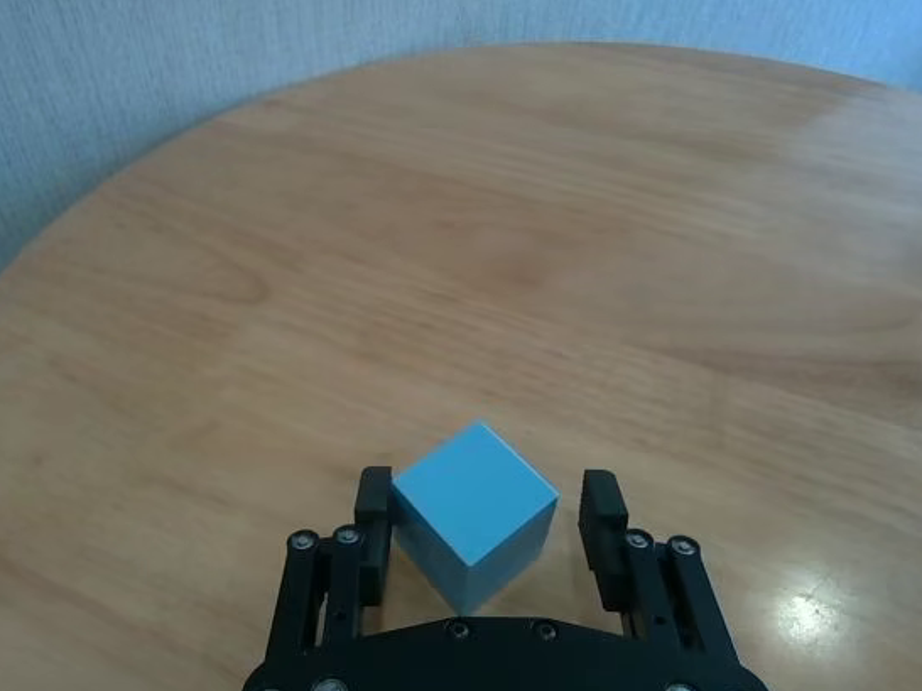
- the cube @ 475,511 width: 4.0 centimeters.
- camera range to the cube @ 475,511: 15.9 centimeters.
